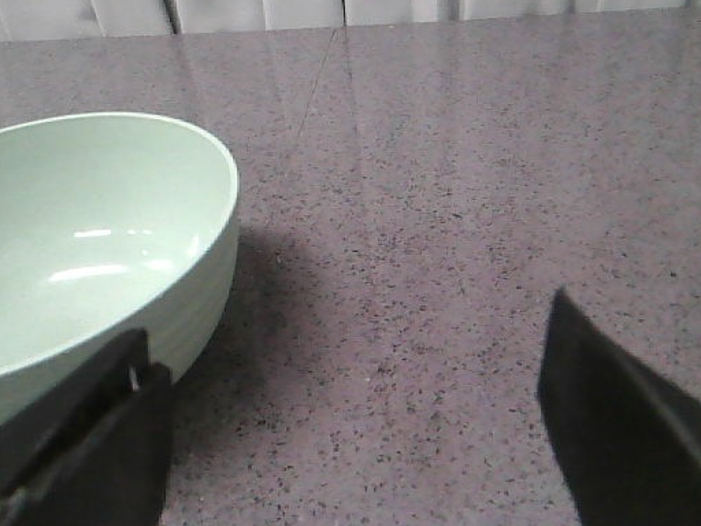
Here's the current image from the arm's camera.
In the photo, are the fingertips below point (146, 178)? yes
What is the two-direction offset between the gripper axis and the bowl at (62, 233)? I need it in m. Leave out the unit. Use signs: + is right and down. (-0.164, 0.092)
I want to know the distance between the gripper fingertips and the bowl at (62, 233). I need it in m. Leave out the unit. 0.320
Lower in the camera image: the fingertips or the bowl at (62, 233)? the fingertips
